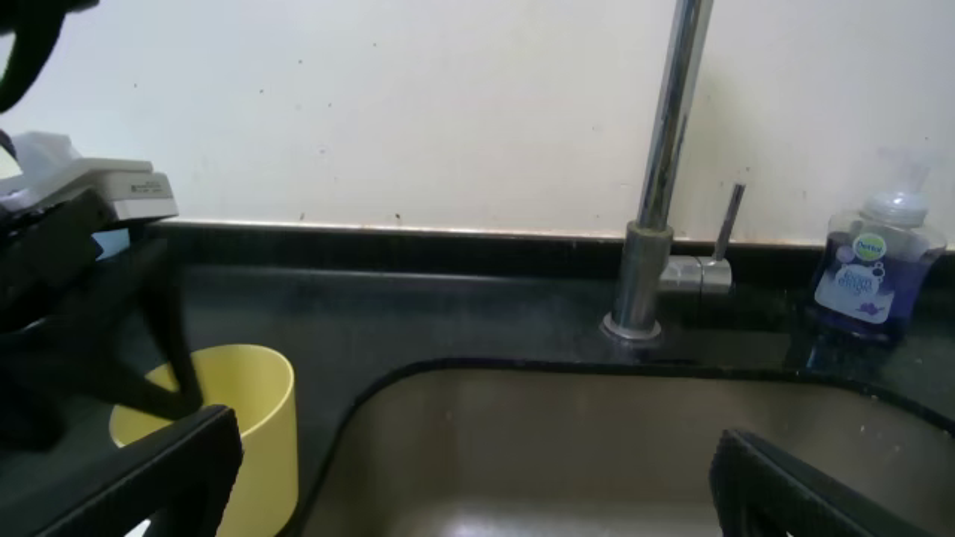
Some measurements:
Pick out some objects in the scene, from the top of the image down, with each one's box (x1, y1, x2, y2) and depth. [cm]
- chrome faucet: [603, 0, 745, 340]; 39.3 cm
- yellow cup: [109, 345, 298, 537]; 26.8 cm
- metal sink: [303, 370, 955, 537]; 41.0 cm

